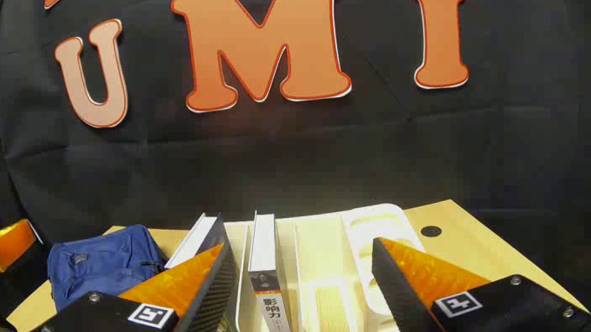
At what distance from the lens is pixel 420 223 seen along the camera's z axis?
639 mm

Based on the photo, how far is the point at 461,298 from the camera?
7.2 cm

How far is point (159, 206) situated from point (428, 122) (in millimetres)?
759

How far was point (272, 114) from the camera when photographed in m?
0.56

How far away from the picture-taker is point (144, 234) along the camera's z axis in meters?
0.54

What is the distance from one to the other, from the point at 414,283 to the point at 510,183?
34.52 inches

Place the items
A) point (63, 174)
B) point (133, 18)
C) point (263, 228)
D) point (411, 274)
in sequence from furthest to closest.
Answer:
point (63, 174) → point (133, 18) → point (263, 228) → point (411, 274)

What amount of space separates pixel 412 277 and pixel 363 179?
559 mm

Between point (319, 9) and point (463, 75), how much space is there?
0.39 metres

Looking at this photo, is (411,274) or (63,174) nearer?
(411,274)

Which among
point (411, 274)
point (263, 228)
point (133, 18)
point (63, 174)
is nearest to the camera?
point (411, 274)

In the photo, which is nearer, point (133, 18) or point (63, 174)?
point (133, 18)

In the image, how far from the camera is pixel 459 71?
0.52m

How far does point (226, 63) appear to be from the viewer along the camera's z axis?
49.3 cm

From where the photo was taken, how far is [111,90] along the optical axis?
51.3cm

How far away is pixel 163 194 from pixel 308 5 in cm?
63.9

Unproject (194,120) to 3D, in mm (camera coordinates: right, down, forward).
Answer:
(-226, -112, 564)

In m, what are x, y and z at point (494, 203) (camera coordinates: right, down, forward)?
(0.666, 0.170, 0.717)

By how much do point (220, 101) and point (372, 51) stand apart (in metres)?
0.35

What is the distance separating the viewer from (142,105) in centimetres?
54.3

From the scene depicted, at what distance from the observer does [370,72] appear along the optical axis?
517 millimetres

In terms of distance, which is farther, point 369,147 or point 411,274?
point 369,147

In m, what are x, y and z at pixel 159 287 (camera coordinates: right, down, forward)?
(-0.060, 0.065, 0.098)
